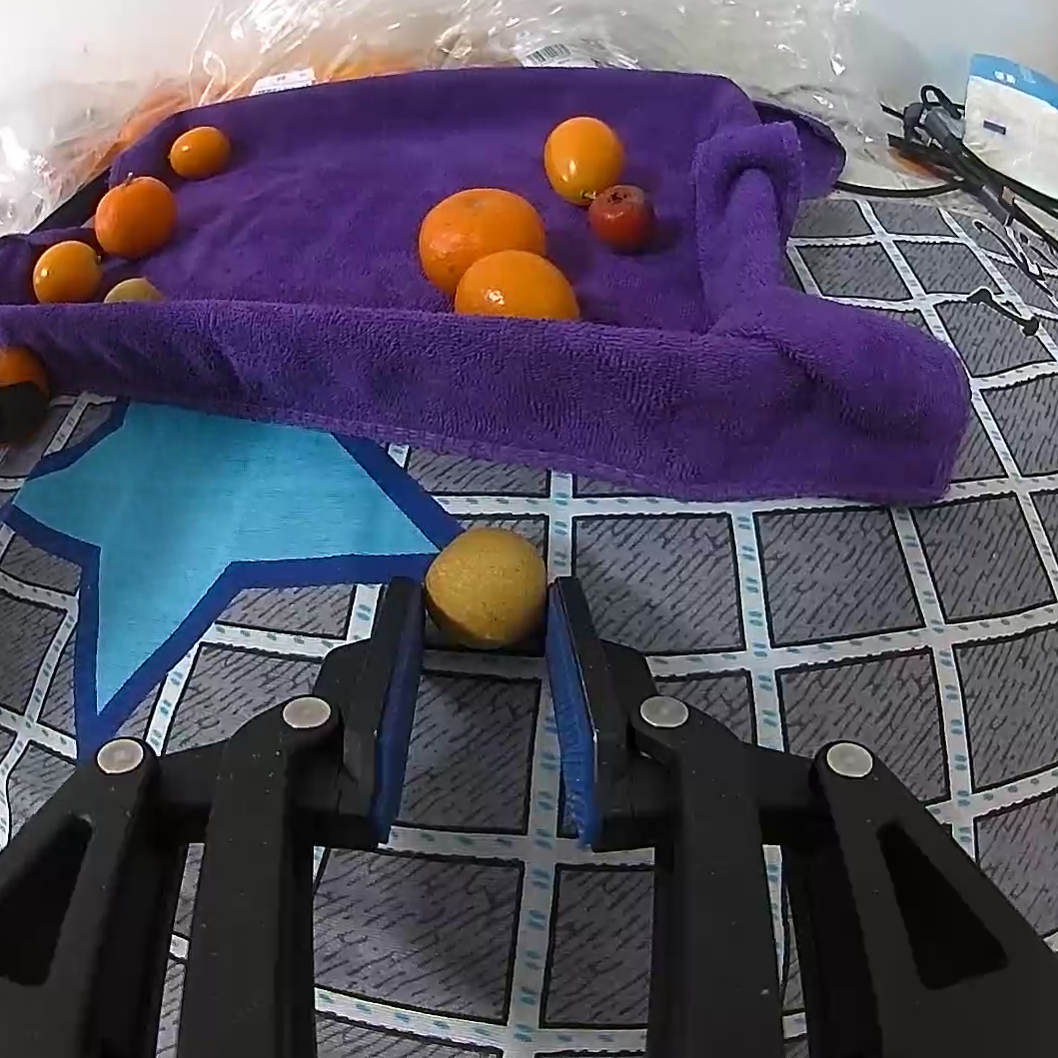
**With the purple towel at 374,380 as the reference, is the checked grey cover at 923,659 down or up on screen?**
Down

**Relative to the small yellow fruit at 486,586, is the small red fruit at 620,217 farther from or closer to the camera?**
Farther

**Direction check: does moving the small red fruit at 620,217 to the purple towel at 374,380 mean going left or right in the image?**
Left

